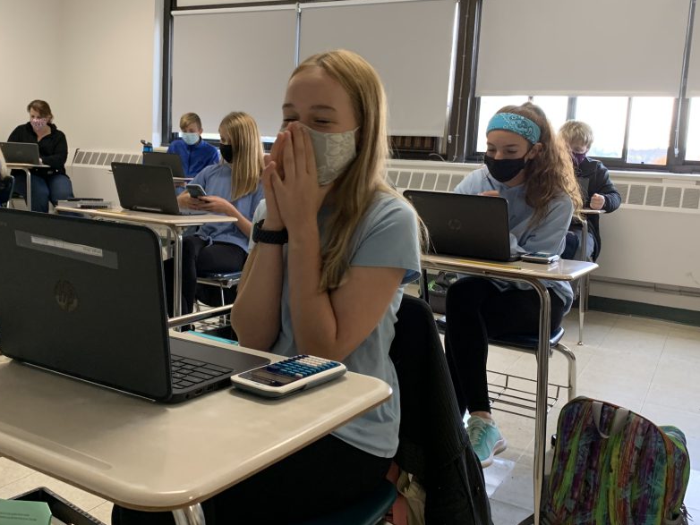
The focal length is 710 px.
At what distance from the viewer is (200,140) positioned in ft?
18.1

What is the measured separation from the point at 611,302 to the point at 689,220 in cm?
75

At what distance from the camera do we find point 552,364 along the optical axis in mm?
3718

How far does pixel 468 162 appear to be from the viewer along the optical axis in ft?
17.9

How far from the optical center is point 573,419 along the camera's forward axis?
6.32 feet

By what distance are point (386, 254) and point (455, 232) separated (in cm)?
105

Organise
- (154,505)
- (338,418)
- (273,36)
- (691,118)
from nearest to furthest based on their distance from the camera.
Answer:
1. (154,505)
2. (338,418)
3. (691,118)
4. (273,36)

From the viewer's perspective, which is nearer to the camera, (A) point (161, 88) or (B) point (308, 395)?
(B) point (308, 395)

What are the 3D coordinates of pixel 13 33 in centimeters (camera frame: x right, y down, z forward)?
(-335, -228, 688)

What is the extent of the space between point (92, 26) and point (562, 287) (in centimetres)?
635

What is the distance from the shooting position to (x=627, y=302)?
16.2 feet

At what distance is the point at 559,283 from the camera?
226 cm

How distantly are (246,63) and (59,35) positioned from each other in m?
2.44

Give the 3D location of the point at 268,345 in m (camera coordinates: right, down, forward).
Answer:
(-0.14, 0.15, 1.23)

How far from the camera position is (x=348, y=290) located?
1134 mm

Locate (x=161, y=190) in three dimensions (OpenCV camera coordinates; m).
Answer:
(-0.86, -0.33, 3.18)

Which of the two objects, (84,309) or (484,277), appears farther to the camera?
(484,277)

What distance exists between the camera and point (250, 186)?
135 inches

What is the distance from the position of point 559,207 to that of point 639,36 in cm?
297

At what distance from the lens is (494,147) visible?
8.08 feet

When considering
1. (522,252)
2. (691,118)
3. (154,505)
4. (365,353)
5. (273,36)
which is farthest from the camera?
(273,36)

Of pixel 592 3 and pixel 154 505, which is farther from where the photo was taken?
pixel 592 3

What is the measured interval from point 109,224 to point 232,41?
6.07 m
